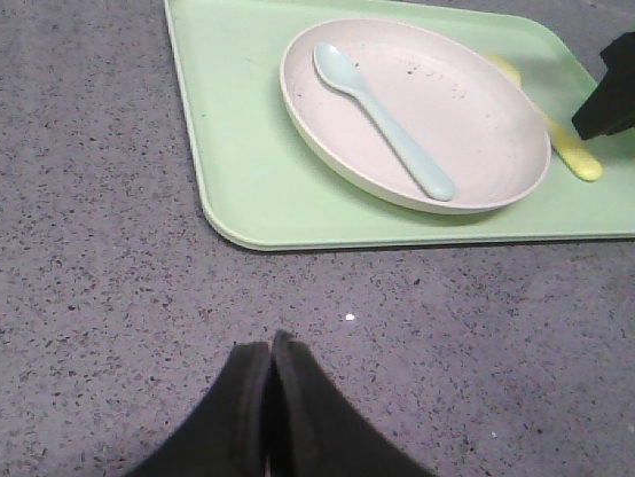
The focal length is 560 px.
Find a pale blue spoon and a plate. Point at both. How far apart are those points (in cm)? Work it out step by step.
Pale blue spoon: at (335, 69), depth ≈ 42.3 cm
Plate: at (453, 100), depth ≈ 44.8 cm
Gap in the image plane ≈ 9.8 cm
Depth gap = 44.8 - 42.3 = 2.5 cm
Total distance = √(gap in the image plane² + depth gap²) = √(9.8² + 2.5²) = 10.1 cm
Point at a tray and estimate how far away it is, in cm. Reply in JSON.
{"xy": [269, 195], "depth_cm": 34.7}
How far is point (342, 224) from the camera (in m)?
0.346
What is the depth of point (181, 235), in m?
0.315
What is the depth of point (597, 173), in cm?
43.0
